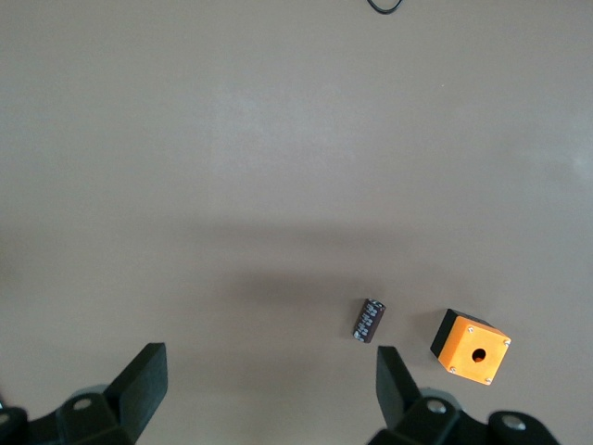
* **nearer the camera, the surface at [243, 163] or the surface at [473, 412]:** surface at [243, 163]
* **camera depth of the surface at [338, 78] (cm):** 51.4
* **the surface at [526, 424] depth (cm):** 9.4
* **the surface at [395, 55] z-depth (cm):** 51.3
